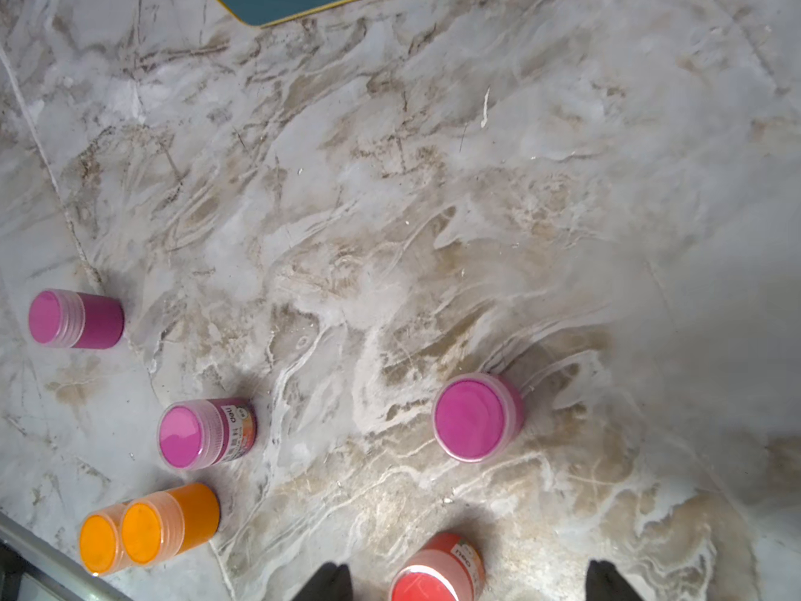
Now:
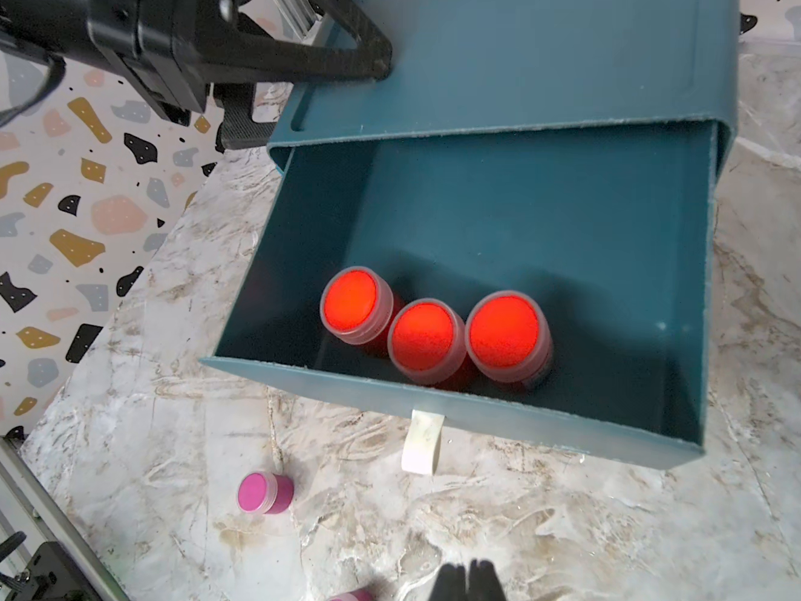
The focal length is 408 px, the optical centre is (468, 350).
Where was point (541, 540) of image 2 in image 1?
[444, 254]
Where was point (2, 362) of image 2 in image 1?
out of view
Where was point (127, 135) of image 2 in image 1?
out of view
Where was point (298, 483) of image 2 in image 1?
[127, 302]
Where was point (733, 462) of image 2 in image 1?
[711, 32]
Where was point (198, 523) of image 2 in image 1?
[28, 392]
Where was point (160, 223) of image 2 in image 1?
out of view
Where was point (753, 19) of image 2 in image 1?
out of view
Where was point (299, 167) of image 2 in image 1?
moved
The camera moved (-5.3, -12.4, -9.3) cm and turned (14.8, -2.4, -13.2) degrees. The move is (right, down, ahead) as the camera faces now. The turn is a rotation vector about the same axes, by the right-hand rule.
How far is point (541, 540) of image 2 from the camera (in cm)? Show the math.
Same point in image 1: (444, 254)
Lens distortion: small, but non-square pixels can throw off triangulation
Estimated depth ≈ 30.2 cm
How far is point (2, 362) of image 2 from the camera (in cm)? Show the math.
Same point in image 1: out of view, so can't triangulate
Estimated depth ≈ 52.0 cm
